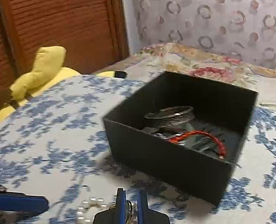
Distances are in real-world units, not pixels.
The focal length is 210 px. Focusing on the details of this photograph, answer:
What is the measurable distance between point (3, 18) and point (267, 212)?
1.000m

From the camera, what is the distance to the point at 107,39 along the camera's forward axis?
1.289m

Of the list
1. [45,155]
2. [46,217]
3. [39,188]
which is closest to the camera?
[46,217]

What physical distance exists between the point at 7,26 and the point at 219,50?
6.046ft

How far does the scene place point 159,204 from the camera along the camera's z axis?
171 mm

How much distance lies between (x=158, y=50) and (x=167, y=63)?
0.616 ft

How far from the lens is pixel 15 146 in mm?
270

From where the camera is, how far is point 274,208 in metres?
0.146

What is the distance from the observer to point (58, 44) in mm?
962

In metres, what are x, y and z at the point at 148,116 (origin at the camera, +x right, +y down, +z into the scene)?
(0.013, 0.005, 0.259)

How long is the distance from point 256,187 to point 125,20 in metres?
2.282

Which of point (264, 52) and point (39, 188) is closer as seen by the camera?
point (39, 188)

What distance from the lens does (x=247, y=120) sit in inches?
8.80

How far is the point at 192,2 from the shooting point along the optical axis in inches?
70.65

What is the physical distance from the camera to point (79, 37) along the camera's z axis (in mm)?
1080

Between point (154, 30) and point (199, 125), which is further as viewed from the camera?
point (154, 30)

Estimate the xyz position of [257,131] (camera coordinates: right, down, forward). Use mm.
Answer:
(158, 20, 238)

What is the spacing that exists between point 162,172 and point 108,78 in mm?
282

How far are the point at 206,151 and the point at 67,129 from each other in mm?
194

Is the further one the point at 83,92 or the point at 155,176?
the point at 83,92

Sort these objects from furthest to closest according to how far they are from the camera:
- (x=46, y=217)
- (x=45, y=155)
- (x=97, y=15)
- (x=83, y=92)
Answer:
(x=97, y=15)
(x=83, y=92)
(x=45, y=155)
(x=46, y=217)

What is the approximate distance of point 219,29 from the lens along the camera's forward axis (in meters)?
1.804

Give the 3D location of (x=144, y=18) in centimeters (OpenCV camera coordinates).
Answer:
(7.8, -106.2, 214.6)
